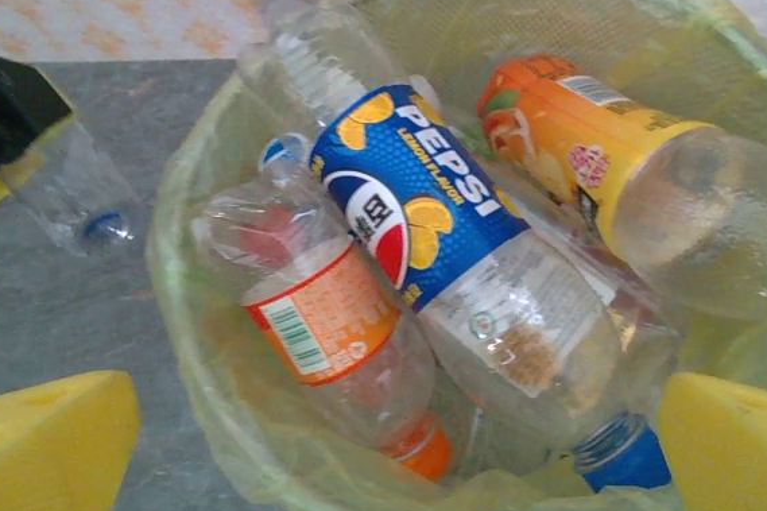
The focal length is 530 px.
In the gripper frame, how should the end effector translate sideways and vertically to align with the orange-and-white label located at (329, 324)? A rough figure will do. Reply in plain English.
The in-plane displacement from the gripper axis to the orange-and-white label located at (329, 324) amounts to 3 cm left and 6 cm down.
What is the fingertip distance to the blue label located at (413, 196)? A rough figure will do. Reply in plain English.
The blue label located at (413, 196) is 10 cm away.
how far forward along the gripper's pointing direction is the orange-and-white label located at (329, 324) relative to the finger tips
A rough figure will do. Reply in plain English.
Still 9 cm.
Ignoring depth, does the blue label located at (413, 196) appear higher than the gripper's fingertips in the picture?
Yes.
